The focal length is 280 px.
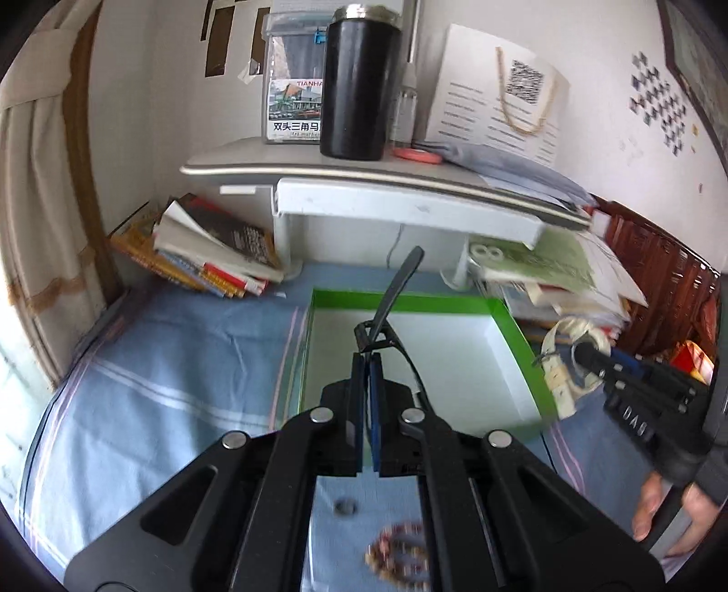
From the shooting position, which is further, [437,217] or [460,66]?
[460,66]

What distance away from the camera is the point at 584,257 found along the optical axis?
33.6 centimetres

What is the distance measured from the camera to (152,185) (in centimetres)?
42.4

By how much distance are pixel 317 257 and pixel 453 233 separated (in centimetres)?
28.6

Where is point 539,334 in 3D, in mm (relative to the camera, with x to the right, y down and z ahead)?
(292, 76, 395)

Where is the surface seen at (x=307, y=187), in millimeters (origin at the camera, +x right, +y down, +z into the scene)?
(-44, -79, 206)

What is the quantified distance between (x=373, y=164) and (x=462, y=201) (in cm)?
8.6

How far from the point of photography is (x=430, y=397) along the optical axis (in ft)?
1.055

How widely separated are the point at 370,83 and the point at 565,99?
35.5 centimetres

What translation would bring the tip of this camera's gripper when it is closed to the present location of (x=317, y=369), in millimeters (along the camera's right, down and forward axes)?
(-56, 63, 200)

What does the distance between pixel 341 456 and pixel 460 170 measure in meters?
0.278

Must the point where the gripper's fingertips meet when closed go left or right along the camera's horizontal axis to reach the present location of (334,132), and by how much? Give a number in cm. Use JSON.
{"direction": "left", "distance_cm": 2.7}

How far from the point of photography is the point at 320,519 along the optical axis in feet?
0.633

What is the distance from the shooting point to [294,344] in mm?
368

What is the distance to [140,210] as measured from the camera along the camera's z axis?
398 mm

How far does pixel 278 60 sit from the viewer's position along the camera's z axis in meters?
0.232

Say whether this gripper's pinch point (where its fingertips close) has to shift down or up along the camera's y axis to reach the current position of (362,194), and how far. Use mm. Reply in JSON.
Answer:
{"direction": "up", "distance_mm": 109}

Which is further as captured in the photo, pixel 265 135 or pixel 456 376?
pixel 456 376

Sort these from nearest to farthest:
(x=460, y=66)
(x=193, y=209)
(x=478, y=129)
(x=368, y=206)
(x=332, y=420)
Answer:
1. (x=332, y=420)
2. (x=368, y=206)
3. (x=460, y=66)
4. (x=478, y=129)
5. (x=193, y=209)

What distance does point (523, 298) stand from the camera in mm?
375

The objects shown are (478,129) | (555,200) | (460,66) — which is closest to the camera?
(555,200)

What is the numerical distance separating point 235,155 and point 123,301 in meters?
0.347

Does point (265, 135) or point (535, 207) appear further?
point (265, 135)

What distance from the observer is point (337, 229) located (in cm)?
53.8

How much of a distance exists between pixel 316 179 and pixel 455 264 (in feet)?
1.503

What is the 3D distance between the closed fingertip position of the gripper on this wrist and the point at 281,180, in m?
0.156

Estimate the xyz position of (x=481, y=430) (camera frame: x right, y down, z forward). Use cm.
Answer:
(14.0, 16.8, 28.2)
